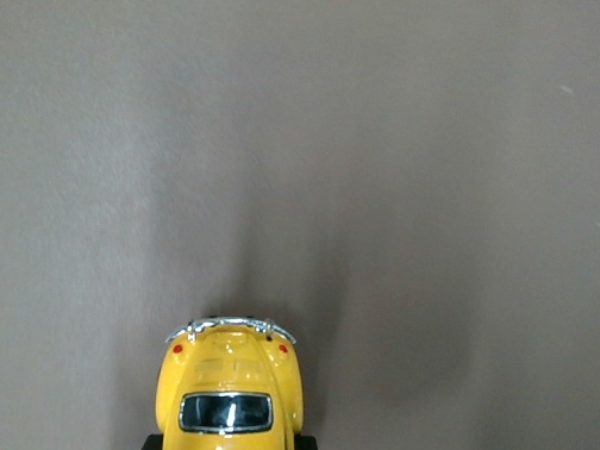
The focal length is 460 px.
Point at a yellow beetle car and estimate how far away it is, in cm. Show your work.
Position in the image: (230, 395)
Edge pixels: (164, 442), (293, 440)
Size in pixels = √((293 - 164)² + (442 - 440)²) = 129 px
Actual size ≈ 3.8 cm
Depth = focal length × actual size / size in pixels = 460 × 3.8 / 129 = 13.6 cm
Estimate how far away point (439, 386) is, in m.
0.19
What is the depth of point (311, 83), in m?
0.17
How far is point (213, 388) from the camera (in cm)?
13.3
